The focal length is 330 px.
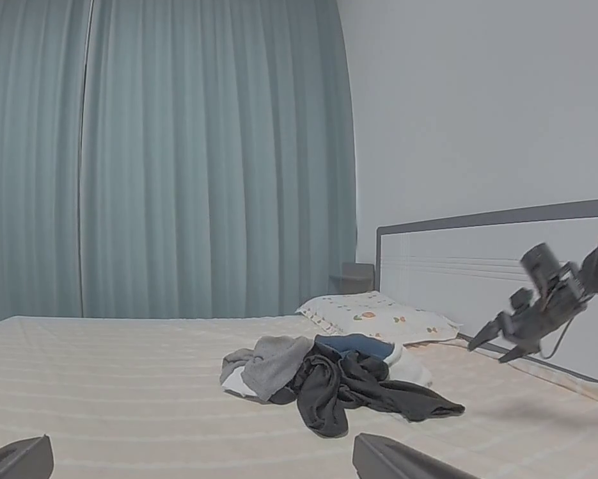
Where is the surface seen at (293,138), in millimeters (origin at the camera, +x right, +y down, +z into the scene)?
(-20, -623, 2070)

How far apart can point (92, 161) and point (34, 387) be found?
152.4cm

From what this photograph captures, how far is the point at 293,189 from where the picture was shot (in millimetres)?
2057

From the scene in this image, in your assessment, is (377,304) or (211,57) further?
(211,57)

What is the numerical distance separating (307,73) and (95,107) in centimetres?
135.6

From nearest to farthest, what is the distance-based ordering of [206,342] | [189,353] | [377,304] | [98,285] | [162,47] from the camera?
[189,353] < [206,342] < [377,304] < [98,285] < [162,47]

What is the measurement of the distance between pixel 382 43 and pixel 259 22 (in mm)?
837

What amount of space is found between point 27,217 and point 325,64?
7.031ft

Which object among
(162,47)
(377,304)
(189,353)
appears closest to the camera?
(189,353)

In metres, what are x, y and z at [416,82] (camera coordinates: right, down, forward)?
(0.569, -0.725, 1.522)

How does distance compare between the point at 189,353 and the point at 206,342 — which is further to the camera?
the point at 206,342

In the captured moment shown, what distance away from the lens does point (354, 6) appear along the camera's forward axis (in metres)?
2.002

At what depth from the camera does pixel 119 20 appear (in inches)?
69.48

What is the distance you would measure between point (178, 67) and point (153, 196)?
0.843 metres

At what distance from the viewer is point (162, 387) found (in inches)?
26.77

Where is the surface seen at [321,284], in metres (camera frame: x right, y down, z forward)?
(0.145, 0.280, 2.126)

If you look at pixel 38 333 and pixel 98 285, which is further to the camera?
pixel 98 285

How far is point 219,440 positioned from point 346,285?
5.196ft

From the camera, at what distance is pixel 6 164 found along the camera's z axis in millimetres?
1509

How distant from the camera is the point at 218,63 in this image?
194.8 centimetres

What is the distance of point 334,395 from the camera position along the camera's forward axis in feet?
2.198

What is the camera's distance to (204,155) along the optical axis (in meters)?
1.891

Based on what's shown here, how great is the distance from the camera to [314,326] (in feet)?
4.659
